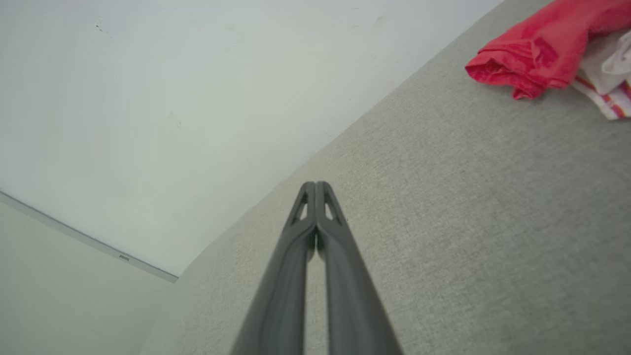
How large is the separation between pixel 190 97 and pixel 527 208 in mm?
696

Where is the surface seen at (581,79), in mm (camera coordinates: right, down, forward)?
(205, -72, 172)

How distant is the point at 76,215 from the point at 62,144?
341 mm

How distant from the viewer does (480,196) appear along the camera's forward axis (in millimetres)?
181

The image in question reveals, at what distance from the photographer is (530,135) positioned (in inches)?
7.10

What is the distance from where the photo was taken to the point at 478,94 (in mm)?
244

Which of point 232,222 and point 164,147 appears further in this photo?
point 232,222

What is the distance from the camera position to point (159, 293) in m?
1.052

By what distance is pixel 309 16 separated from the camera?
517 millimetres

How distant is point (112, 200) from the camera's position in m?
0.842

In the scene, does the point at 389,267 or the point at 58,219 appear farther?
the point at 58,219

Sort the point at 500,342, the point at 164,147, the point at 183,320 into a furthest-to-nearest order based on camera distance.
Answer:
the point at 164,147 → the point at 183,320 → the point at 500,342

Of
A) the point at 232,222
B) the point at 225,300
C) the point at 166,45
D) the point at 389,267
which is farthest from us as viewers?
the point at 232,222

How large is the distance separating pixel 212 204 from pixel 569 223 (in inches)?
33.87

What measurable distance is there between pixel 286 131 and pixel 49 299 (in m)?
1.105

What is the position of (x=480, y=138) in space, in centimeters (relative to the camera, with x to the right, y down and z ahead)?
(14.8, -3.1, 21.1)

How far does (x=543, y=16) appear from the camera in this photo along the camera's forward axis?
7.99 inches

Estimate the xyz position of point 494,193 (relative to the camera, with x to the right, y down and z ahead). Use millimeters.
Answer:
(133, 14, 174)

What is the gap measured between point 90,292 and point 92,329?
184 millimetres

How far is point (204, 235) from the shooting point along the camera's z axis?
3.051ft

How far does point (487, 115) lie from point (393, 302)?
0.613ft

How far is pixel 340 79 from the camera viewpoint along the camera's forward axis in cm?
58.9

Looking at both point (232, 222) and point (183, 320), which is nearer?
point (183, 320)
